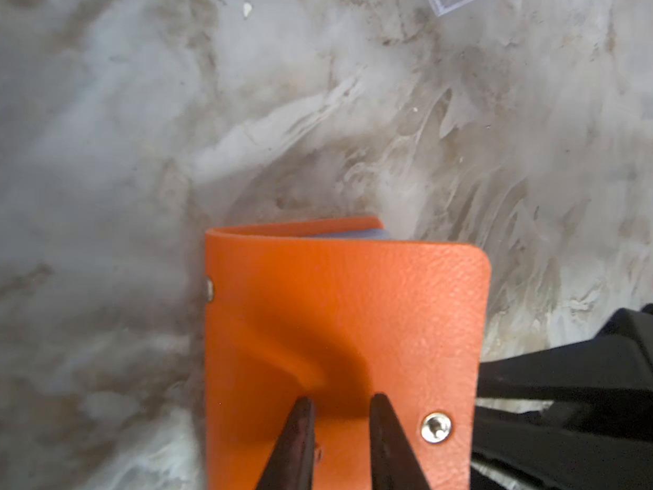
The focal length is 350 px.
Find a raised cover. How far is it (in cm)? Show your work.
Position in the image: (334, 312)
Endpoints: (205, 366), (478, 366)
Size in pixels = 478 - 205 = 273 px
True size ~ 7.4 cm
Distance = focal length * true size / size in pixels = 350 * 7.4 / 273 = 9.5 cm
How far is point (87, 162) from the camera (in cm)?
8.1
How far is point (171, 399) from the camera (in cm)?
9.8
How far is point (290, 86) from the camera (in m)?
0.111
